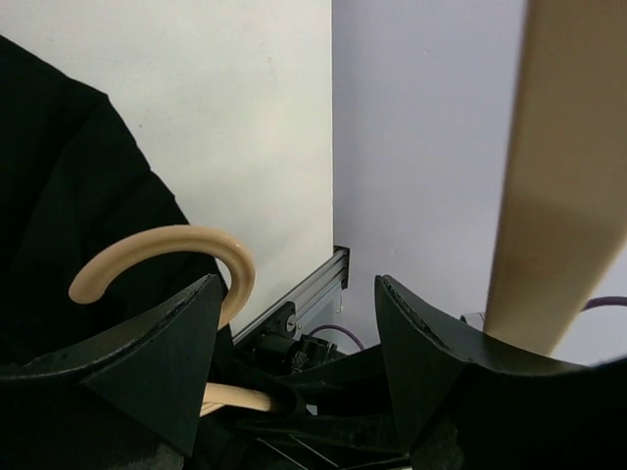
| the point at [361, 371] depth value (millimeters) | 247 |
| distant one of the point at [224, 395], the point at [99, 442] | point at [224, 395] |
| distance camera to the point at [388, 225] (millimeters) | 758 |
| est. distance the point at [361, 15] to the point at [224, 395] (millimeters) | 654 |
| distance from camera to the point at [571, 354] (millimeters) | 658 |
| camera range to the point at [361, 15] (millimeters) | 644 |
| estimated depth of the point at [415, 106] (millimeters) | 652 |
